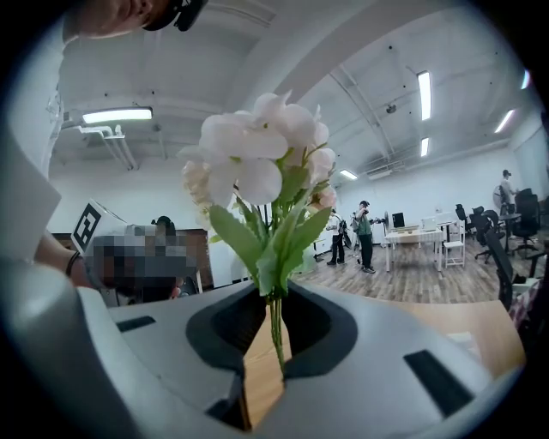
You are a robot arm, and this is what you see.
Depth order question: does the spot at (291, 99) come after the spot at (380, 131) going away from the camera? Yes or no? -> no
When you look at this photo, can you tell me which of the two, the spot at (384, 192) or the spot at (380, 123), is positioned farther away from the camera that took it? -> spot at (384, 192)
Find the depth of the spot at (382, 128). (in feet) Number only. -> 8
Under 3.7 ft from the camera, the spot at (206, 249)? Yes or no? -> no
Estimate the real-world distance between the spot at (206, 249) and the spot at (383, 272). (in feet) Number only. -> 13
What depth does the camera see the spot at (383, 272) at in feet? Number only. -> 7
